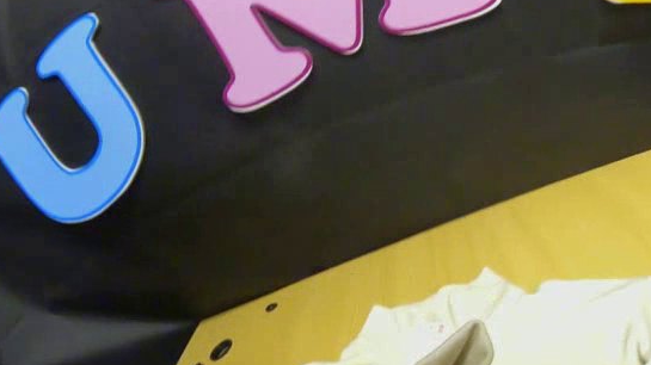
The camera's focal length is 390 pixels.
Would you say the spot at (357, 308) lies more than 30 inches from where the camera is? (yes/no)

no

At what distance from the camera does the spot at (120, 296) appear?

26.3 inches

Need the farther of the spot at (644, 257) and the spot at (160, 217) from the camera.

the spot at (160, 217)

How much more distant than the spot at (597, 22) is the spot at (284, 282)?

11.4 inches

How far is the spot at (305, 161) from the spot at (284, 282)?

10.9 inches

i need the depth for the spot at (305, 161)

20.9 inches

